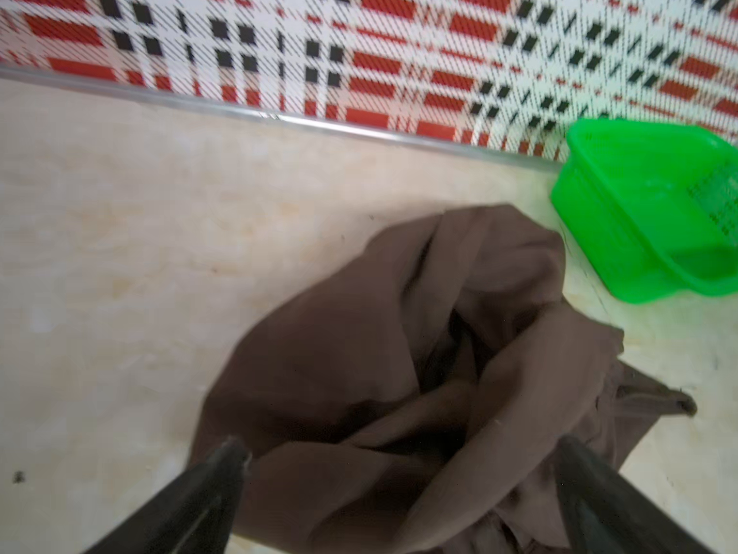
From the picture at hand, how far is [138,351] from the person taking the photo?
27.5 centimetres

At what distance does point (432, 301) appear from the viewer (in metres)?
0.27

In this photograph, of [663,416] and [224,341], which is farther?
[663,416]

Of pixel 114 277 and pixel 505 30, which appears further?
pixel 505 30

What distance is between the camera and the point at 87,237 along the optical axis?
31.5 cm

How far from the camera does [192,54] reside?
0.43 m

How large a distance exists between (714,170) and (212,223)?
79.5 centimetres

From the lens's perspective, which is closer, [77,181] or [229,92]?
[77,181]

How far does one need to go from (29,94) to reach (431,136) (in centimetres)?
50.1

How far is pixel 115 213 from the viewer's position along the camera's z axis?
33.2cm

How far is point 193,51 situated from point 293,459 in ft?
1.56

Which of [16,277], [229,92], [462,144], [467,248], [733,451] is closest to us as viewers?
[467,248]

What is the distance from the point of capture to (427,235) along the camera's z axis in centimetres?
27.2

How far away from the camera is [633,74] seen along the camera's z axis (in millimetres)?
459

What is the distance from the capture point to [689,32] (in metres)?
0.41

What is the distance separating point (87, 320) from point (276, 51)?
0.36 meters

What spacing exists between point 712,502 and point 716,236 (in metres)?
0.44

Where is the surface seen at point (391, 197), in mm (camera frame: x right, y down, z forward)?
(30, -95, 415)

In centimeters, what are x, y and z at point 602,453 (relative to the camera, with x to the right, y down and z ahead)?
(19.9, 14.1, 26.4)

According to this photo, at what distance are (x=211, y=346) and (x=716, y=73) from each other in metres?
0.77

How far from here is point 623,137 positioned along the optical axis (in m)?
0.46

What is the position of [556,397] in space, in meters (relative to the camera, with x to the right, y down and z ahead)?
(0.114, 0.068, 0.190)

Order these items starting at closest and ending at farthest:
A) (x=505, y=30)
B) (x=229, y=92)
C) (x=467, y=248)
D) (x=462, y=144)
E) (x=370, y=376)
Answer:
(x=370, y=376)
(x=467, y=248)
(x=505, y=30)
(x=229, y=92)
(x=462, y=144)
